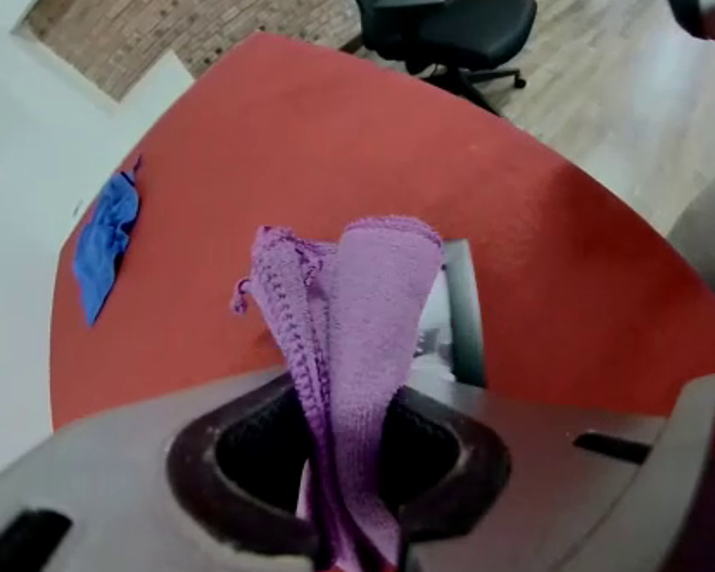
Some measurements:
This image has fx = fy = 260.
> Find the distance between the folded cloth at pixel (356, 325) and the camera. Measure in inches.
approx. 3.4 inches
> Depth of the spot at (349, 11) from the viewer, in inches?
approx. 44.4 inches
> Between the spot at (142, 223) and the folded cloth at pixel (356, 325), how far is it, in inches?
approx. 15.6 inches
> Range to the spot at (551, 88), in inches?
approx. 34.7 inches
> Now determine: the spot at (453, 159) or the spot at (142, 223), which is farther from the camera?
the spot at (142, 223)
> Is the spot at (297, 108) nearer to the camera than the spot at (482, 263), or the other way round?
the spot at (482, 263)
